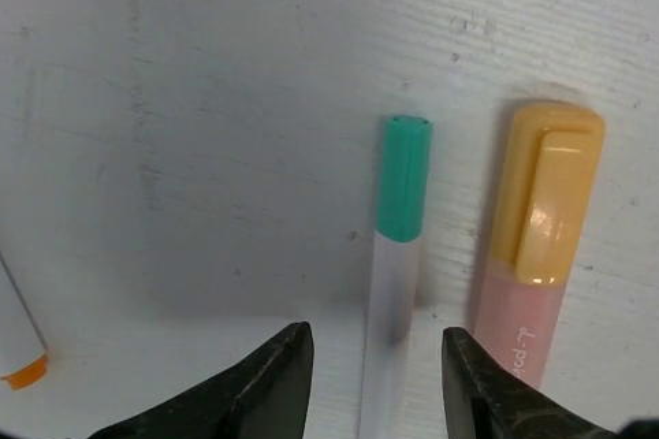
Question: How wide does the green lid at (x=409, y=134) measure? In centimeters, please.
Answer: 1.1 cm

Question: What's the span of the green lid at (x=409, y=134) along its longest direction?
a) 1.7 cm
b) 0.9 cm
c) 3.2 cm
Answer: c) 3.2 cm

